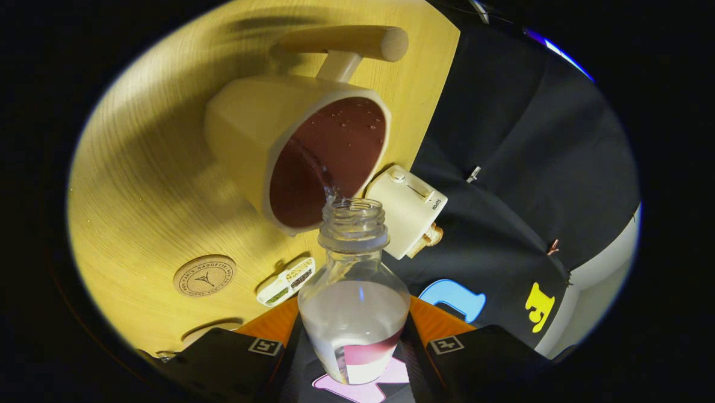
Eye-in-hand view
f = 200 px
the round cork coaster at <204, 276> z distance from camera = 17.8 cm.
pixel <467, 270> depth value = 66.5 cm.
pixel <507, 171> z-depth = 78.4 cm.
